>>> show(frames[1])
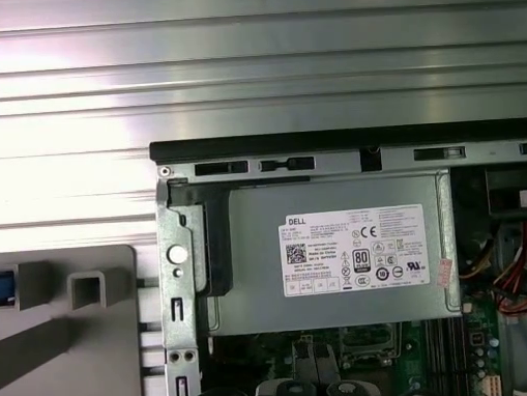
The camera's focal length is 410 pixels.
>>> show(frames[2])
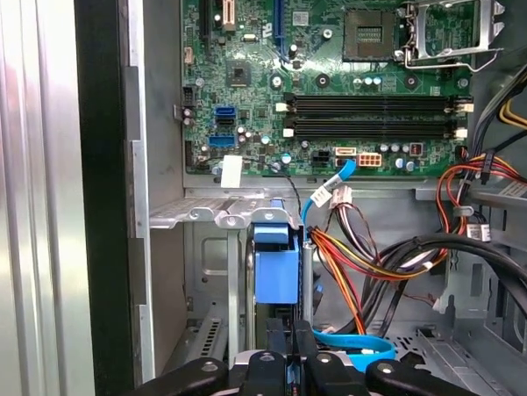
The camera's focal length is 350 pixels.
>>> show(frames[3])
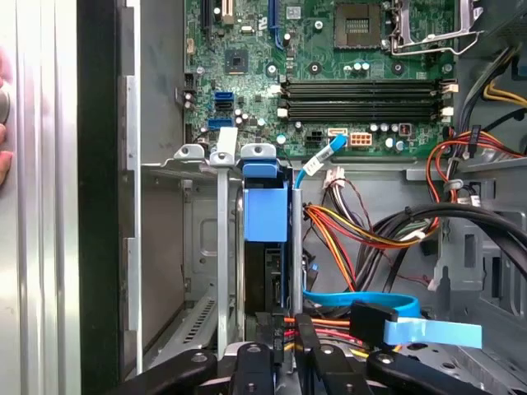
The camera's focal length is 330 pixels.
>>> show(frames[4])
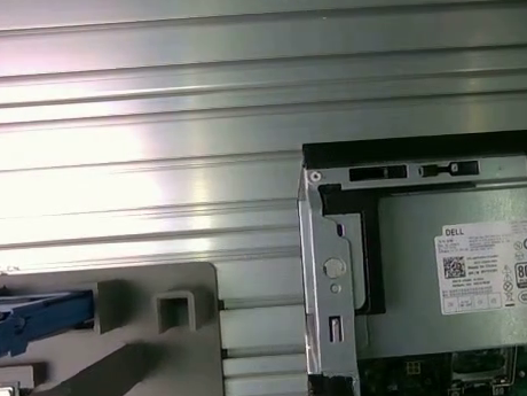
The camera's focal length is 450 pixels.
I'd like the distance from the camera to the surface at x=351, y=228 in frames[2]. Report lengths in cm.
29.2
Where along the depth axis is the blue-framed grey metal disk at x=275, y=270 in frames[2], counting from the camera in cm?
17.0
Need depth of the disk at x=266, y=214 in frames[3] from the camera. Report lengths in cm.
16.1
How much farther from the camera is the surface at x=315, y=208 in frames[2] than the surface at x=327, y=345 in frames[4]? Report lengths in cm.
12.2
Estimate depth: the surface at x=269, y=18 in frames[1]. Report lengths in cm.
38.8
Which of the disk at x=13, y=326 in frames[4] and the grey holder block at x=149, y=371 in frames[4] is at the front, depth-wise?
disk
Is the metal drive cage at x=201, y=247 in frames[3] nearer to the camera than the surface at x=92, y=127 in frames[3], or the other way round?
surface at x=92, y=127 in frames[3]
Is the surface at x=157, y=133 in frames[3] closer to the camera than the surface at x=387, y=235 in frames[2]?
yep
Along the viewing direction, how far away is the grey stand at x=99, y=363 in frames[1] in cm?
36.8
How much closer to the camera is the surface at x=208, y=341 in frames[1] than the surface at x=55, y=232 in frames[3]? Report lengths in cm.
10.1
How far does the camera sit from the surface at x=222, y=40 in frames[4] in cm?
39.5
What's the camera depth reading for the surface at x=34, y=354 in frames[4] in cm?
36.9
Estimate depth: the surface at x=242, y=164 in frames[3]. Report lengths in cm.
16.4
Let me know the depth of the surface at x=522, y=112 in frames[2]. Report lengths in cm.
30.2
